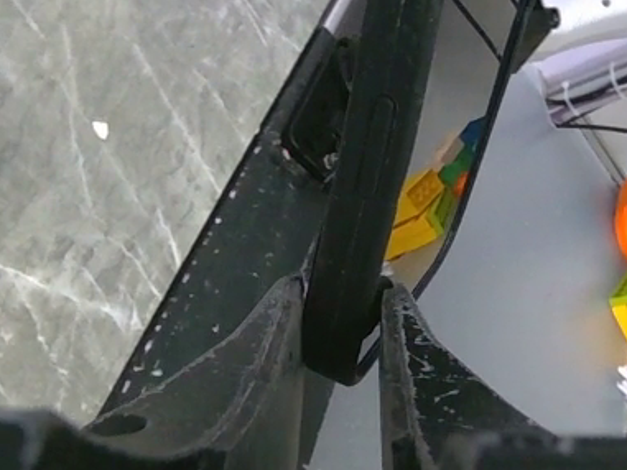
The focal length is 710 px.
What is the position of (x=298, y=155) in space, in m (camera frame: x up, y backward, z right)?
(0.051, -0.450, -0.008)

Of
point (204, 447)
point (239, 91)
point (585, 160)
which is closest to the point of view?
point (204, 447)

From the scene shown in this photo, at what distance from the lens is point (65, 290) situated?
1.072ft

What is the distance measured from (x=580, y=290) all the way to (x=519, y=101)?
0.206m

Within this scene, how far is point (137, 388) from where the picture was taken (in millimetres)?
338

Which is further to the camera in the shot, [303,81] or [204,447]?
[303,81]

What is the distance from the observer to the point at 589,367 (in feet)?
2.238

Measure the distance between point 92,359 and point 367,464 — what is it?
18.2 cm

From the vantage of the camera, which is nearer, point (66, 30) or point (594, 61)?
point (66, 30)

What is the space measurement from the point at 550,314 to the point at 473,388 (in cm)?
60.0

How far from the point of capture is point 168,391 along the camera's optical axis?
3.55 inches

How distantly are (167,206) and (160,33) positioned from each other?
103 millimetres

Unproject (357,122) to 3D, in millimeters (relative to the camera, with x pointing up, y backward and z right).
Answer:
(18, -112, 7)

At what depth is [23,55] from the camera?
34.1cm

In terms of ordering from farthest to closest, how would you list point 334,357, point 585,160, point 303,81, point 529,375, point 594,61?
point 585,160
point 594,61
point 529,375
point 303,81
point 334,357

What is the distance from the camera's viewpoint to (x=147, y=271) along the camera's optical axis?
0.359 meters

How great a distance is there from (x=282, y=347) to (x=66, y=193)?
26.0 cm

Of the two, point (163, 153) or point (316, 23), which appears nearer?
point (163, 153)

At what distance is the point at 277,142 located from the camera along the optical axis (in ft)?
1.465

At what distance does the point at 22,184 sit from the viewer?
1.065 feet

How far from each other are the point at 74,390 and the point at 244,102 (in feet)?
0.654

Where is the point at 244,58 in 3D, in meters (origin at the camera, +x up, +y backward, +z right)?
(0.111, -0.447, -0.042)

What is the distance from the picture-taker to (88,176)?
0.349 meters
